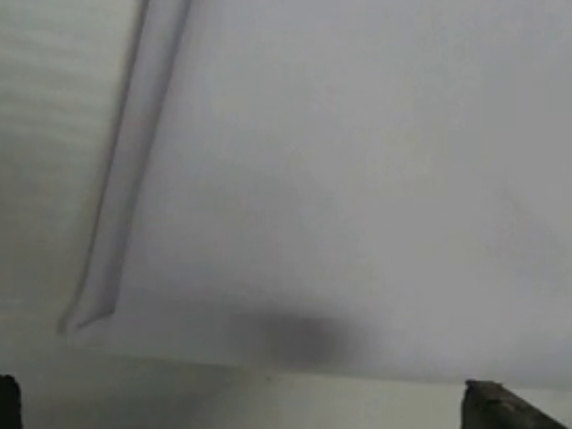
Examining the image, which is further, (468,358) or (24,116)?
(468,358)

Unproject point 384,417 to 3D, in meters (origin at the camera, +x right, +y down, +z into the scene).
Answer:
(0.027, 0.055, 0.218)

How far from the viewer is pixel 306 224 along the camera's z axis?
0.185 m

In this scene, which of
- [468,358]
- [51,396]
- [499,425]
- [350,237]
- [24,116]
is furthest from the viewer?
[468,358]

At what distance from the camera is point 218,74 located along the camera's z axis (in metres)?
0.164

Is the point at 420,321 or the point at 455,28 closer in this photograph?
the point at 455,28

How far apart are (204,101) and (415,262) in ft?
0.233

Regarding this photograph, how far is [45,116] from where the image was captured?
0.151 meters

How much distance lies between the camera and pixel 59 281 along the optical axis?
0.534ft

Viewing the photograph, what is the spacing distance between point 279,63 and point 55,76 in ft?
0.147

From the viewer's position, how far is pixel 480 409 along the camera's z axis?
13.3 centimetres

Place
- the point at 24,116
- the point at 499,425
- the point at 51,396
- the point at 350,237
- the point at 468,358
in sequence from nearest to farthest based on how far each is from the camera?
the point at 499,425 < the point at 24,116 < the point at 51,396 < the point at 350,237 < the point at 468,358

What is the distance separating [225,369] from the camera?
0.188 metres

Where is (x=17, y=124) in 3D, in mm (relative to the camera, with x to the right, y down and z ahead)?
(-48, -16, 149)

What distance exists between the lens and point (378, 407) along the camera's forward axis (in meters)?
0.216

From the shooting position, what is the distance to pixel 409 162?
0.193m

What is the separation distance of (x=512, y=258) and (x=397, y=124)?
57mm

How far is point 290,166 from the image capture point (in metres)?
0.179

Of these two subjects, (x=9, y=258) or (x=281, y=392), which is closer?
(x=9, y=258)

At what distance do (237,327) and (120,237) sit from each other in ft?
0.122

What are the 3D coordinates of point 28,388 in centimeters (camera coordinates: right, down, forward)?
(-5.4, 3.6, 16.7)
